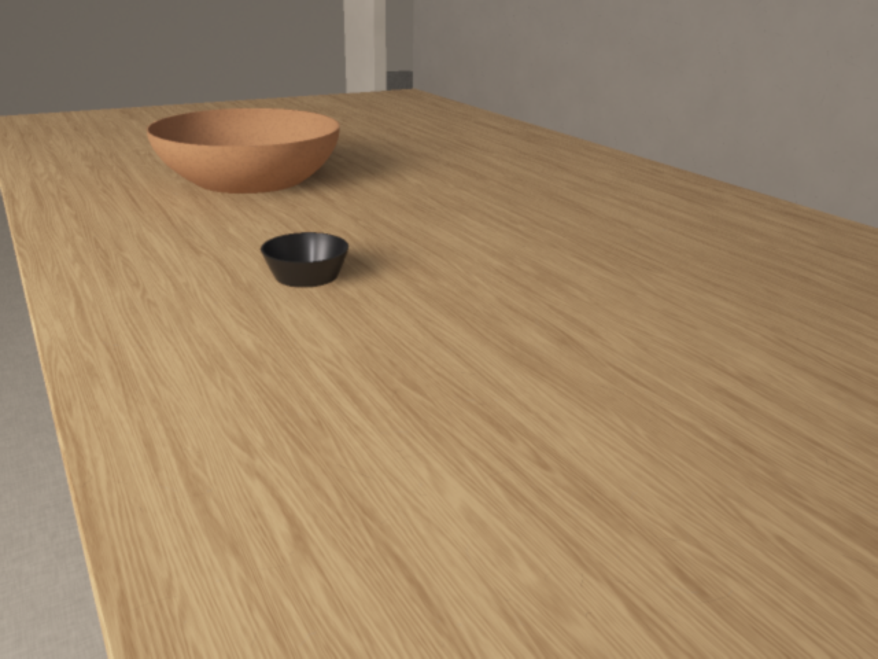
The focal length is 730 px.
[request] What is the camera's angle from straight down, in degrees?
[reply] 63
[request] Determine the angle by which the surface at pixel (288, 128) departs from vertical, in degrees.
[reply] 26
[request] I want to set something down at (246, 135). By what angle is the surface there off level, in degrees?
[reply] 55
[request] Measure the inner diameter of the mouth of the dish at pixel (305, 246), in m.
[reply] 0.078
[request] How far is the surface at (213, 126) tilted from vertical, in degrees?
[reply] 23
